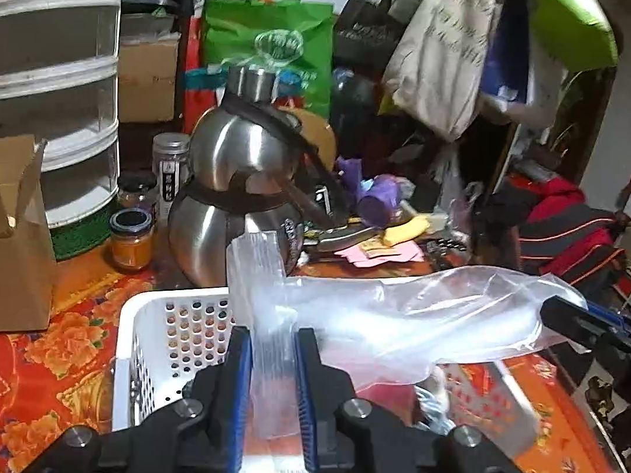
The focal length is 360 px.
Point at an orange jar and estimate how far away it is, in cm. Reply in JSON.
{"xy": [132, 224], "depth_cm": 44.7}
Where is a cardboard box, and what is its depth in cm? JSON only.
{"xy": [148, 63], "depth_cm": 74.3}
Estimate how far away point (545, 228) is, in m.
0.68
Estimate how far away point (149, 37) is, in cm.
71.1
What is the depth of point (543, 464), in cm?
28.0
